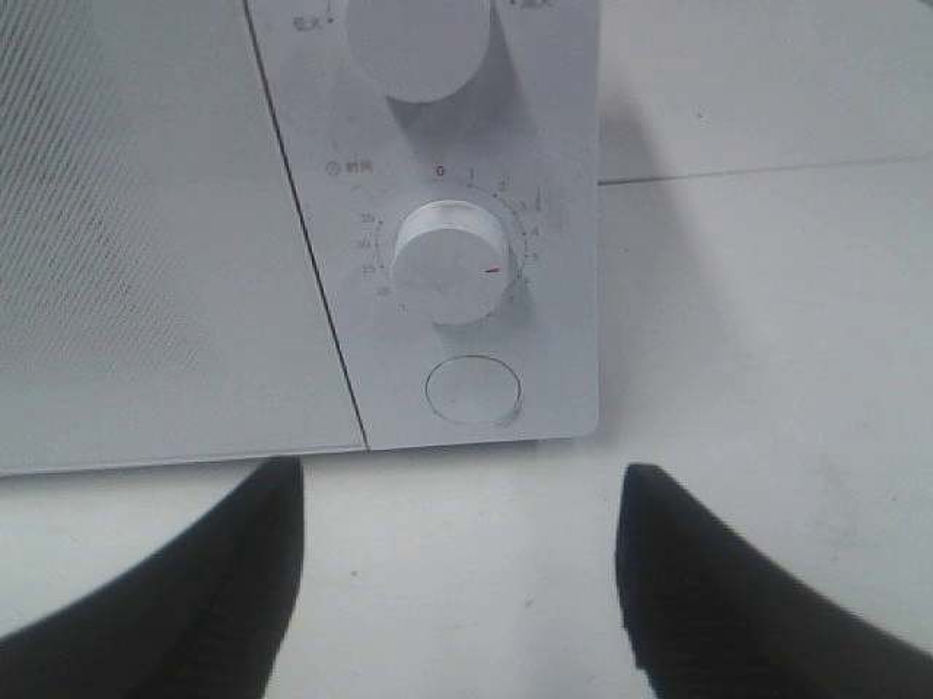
Looking at the wrist feed, should the fingers be moved up or down to point at the microwave near (299, 222)? Use a full sentence.

For pointing at the microwave near (299, 222), the required shift in the wrist image is up.

Sideways move to line up with the microwave near (299, 222), please. Use a full sentence.

For the fingers to line up with the microwave near (299, 222), the hand should shift 5.1cm to the left.

Fingertips: closer than 5cm to the dial near (452, 246)? (Y/N)

N

Work out how far the microwave near (299, 222) is from the camera's viewpoint. Use a full sentence.

The microwave near (299, 222) has a depth from the camera of 23.4cm.

